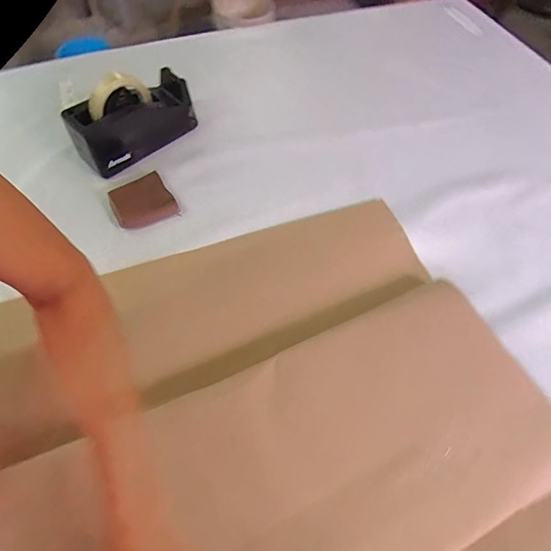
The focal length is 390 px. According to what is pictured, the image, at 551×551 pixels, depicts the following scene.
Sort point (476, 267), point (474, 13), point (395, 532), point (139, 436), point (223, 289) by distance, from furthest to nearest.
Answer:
point (474, 13)
point (476, 267)
point (223, 289)
point (395, 532)
point (139, 436)

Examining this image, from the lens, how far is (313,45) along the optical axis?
3.902 feet

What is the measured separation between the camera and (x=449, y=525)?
0.41 meters

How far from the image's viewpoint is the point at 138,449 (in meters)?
0.36

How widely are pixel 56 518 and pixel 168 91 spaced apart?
634mm

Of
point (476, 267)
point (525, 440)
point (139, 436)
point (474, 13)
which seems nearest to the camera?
point (139, 436)

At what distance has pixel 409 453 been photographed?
0.46 meters

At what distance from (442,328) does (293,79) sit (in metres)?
0.65

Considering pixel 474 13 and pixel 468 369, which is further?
pixel 474 13

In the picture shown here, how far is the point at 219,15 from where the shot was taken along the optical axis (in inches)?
82.54

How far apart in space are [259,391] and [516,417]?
12.23 inches

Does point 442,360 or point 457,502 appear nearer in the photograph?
point 457,502

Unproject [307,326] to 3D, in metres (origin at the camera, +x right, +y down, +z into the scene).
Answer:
(0.045, 0.071, 0.545)

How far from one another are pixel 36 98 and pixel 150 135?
0.873 feet

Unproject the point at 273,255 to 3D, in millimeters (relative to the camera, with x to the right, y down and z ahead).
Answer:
(-3, -32, 625)

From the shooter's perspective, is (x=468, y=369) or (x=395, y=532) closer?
(x=395, y=532)

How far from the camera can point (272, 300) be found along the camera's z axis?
58.1 centimetres

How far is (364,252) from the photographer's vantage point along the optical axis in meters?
0.62

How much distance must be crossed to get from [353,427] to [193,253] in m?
0.34

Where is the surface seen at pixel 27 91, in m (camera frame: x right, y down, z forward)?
(-0.471, -0.350, 0.738)

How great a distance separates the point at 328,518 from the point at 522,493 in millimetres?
220

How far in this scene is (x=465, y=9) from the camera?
1086 millimetres

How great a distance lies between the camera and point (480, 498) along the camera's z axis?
1.410 feet
